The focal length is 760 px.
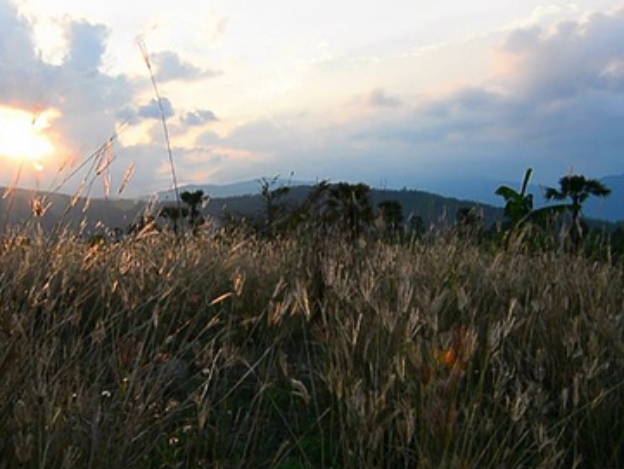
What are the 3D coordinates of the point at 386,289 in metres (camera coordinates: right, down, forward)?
(0.37, 0.28, 3.90)

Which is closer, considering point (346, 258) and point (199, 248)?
point (346, 258)

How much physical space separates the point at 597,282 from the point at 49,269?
3248 mm

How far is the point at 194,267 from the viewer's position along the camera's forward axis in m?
5.12

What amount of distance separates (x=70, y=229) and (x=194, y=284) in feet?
3.83

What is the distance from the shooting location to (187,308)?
4434mm

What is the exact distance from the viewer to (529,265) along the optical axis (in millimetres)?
5898

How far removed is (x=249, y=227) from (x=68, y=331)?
5397 mm

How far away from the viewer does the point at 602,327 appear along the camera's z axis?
3.55 metres

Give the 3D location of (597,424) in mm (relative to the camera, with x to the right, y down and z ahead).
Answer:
(1135, 764, 3185)

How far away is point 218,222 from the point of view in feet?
30.3

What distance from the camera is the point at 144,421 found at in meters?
2.29

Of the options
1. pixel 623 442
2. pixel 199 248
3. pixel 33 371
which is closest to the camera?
pixel 33 371

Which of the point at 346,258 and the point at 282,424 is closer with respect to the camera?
the point at 282,424

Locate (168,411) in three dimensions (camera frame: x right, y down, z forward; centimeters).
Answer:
(-45, 55, 235)

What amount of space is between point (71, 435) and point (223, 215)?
7.72 metres

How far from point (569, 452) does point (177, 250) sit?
11.1 feet

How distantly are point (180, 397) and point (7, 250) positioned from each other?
1.87m

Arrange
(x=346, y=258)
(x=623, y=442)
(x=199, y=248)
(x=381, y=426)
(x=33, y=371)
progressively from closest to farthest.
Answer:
(x=381, y=426) < (x=33, y=371) < (x=623, y=442) < (x=346, y=258) < (x=199, y=248)

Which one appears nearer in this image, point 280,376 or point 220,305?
point 280,376

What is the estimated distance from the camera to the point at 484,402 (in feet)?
12.2

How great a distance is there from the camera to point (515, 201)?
11123 millimetres

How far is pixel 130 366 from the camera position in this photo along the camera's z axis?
2831 mm
